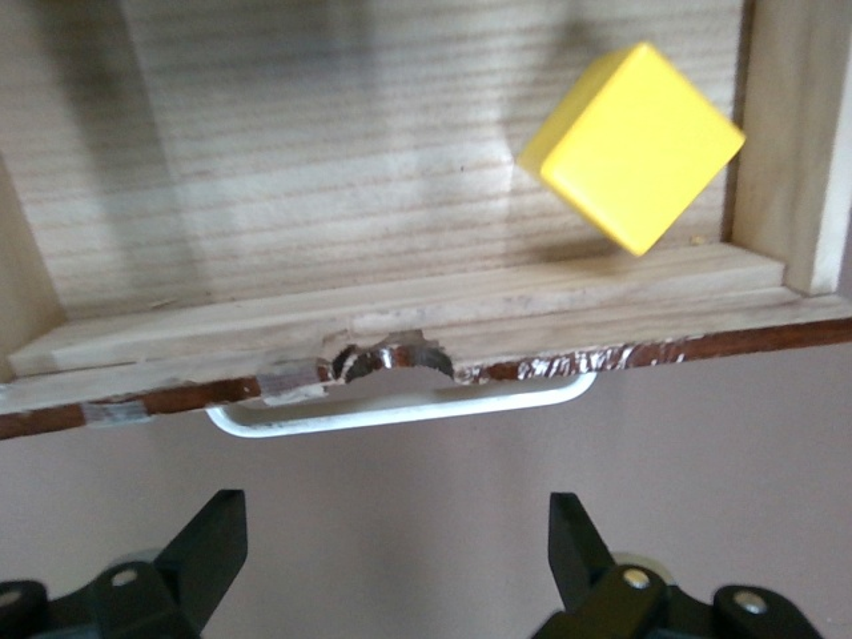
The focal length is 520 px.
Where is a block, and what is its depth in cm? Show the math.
Pixel: (633, 148)
Endpoints: (574, 207), (688, 81)
Span in the image = √((688 − 574)² + (207 − 81)²) = 170 px
True span ≈ 5.2 cm
Distance = focal length × true span / span in the image = 520 × 5.2 / 170 = 15.9 cm
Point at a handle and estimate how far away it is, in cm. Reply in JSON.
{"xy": [401, 412], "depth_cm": 22.1}
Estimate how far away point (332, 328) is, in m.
0.199
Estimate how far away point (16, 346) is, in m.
0.202
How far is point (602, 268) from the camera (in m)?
0.215
